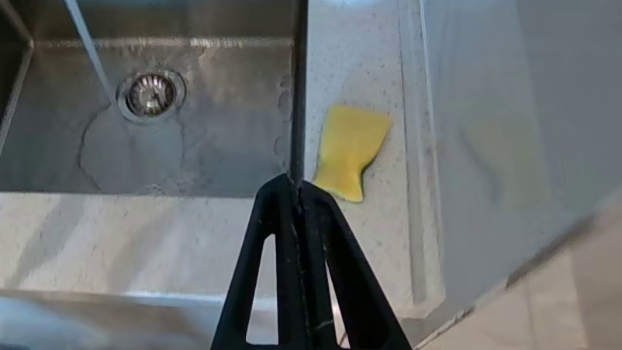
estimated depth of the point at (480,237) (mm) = 354
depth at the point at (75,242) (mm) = 455
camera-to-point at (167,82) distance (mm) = 813
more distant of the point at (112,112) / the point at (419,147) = point at (112,112)
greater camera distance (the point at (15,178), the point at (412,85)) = point at (15,178)
